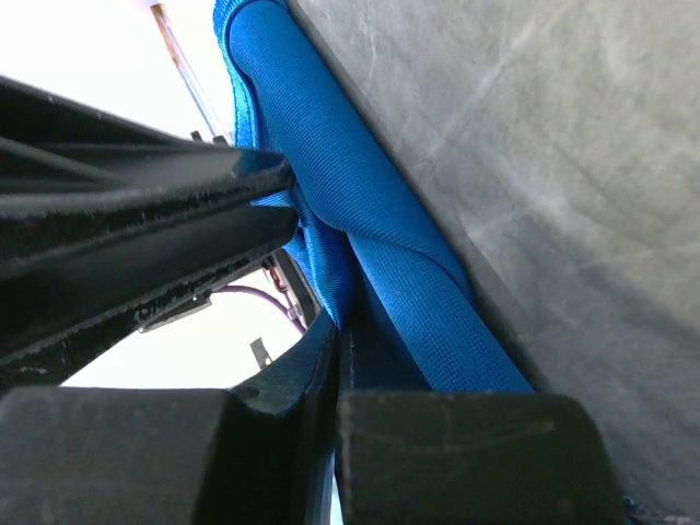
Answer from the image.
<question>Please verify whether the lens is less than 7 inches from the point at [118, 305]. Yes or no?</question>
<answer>yes</answer>
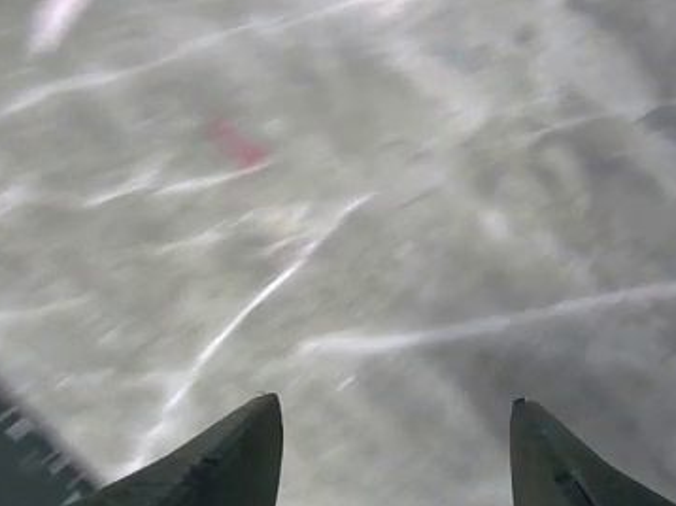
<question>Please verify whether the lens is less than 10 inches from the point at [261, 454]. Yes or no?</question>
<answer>yes</answer>
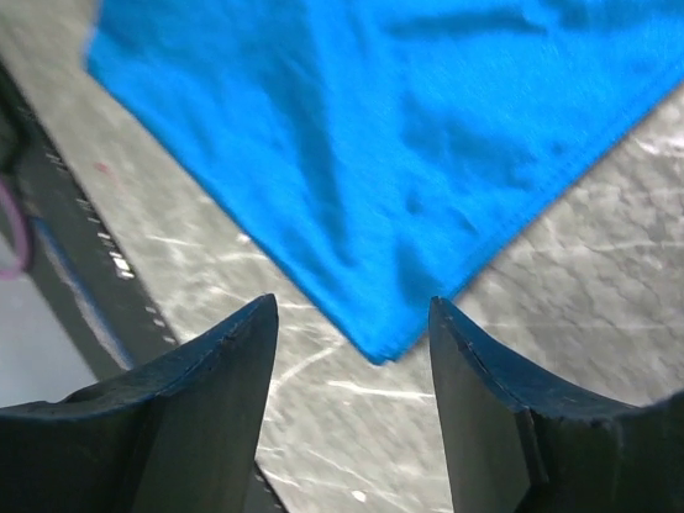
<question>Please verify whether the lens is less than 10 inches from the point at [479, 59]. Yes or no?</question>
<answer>yes</answer>
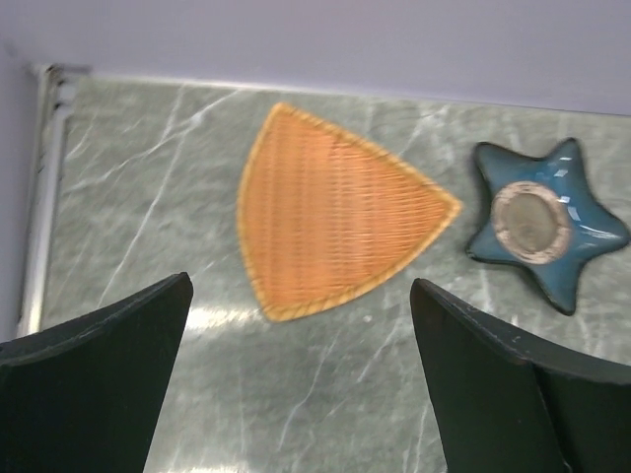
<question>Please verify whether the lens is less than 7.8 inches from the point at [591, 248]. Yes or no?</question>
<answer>no</answer>
